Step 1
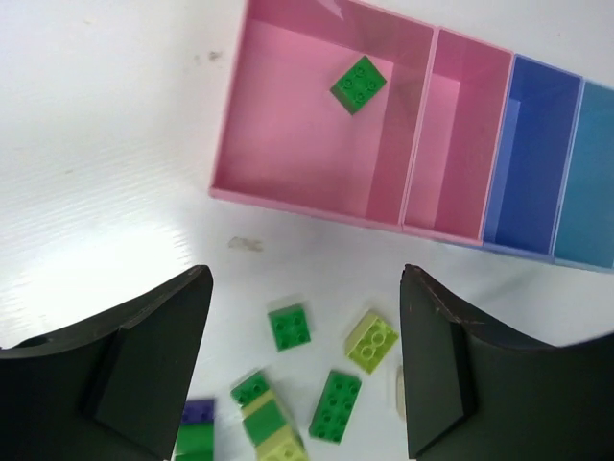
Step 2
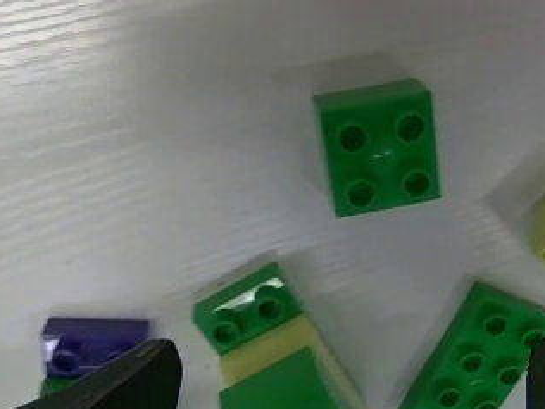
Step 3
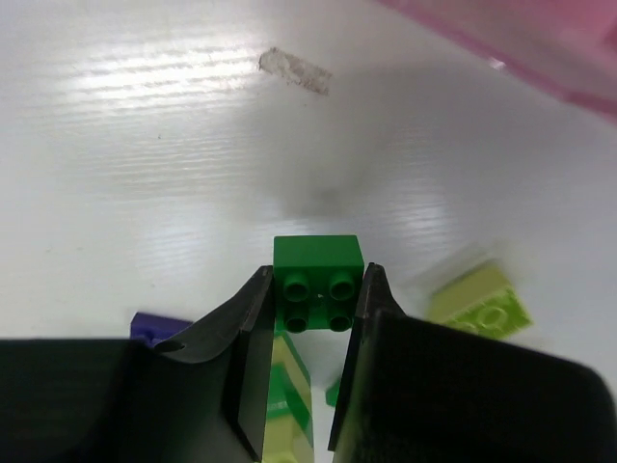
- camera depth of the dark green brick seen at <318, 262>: 13.6 cm.
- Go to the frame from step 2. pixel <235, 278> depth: 22.0 cm.
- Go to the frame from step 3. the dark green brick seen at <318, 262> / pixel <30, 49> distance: 13.9 cm.
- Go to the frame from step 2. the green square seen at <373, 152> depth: 18.7 cm.
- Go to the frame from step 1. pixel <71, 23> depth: 30.1 cm.
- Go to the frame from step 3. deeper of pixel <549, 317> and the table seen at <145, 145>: Pixel <549, 317>.
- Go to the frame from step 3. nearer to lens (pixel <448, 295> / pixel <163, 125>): Pixel <163, 125>.
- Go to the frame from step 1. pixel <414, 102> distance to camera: 30.7 cm.
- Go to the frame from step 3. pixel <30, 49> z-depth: 14.6 cm.
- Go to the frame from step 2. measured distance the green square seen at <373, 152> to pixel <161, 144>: 6.2 cm.
